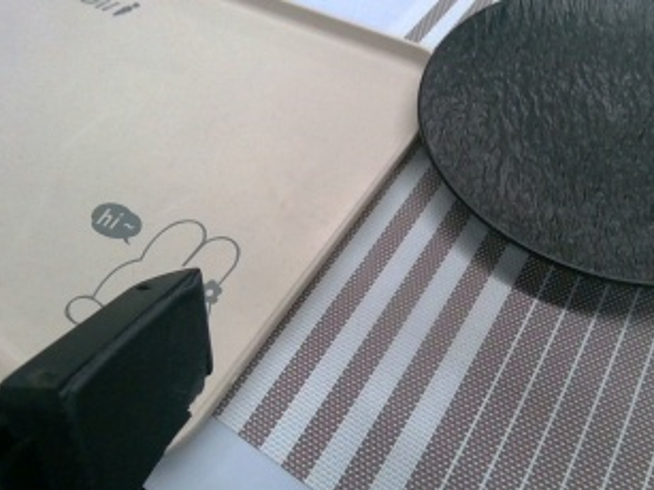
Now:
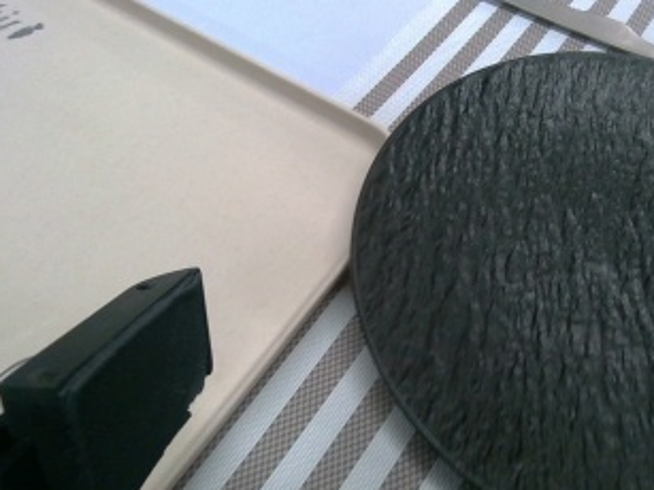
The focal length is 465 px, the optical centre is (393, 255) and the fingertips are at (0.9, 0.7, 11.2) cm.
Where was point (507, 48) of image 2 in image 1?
out of view
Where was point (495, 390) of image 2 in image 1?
[544, 204]
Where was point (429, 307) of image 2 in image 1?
[485, 153]
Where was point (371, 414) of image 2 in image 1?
[444, 239]
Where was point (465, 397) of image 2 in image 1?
[523, 213]
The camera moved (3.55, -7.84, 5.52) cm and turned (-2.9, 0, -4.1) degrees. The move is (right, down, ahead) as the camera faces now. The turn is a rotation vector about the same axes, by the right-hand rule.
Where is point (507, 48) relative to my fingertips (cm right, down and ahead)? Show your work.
Match in image 1: out of view, so can't triangulate
Depth: about 26.2 cm
Right of the camera = (x - centre x) * depth / focal length = (507 - 393) * 26.2 / 465 = 6.4 cm
Down from the camera = (y - centre y) * depth / focal length = (48 - 255) * 26.2 / 465 = -11.7 cm
From the fingertips = (right, down, depth) - fingertips = (6.4, -11.7, 26.2) - (0.9, 0.7, 11.2) = (5.5, -12.4, 15.0) cm
Between the fingers? no
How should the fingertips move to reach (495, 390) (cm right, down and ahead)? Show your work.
Match in image 1: (544, 204)
Lens distortion: small
With the camera's turn undone = (544, 204) rotated by (2.9, 0, 4.1) degrees = (549, 191)
Shift in y = 191 - 390 = -199 px
Pixels from centre = 191 - 255 = -64 px
Depth = (focal length * move down - pixels from centre * move ahead) / shift = (465 * (-7.84) - (-64) * 5.52) / (-199) = (-3645.6 - (-353.28)) / (-199) = -3292.32 / (-199) = 16.5 cm
Right of the camera = (x - centre x) * depth / focal length = (495 - 393) * 16.5 / 465 = 3.6 cm
Down from the camera = (y - centre y) * depth / focal length = (390 - 255) * 16.5 / 465 = 4.8 cm
From the fingertips = (right, down, depth) - fingertips = (3.6, 4.8, 16.5) - (0.9, 0.7, 11.2) = (2.7, 4.1, 5.3) cm
Between the fingers? no
